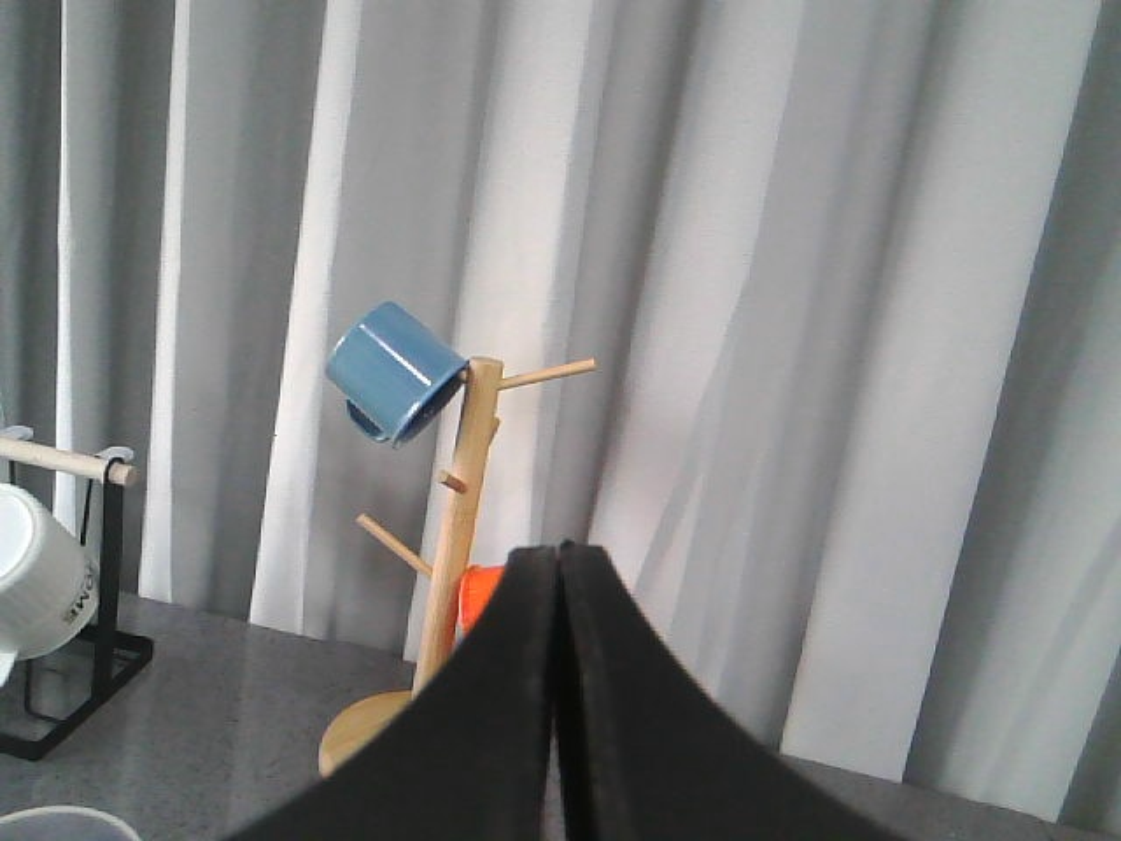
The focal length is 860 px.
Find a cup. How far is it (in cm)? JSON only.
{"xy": [394, 372], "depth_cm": 53.2}
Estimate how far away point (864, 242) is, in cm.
61.5
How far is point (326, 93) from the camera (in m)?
0.625
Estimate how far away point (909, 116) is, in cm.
58.9
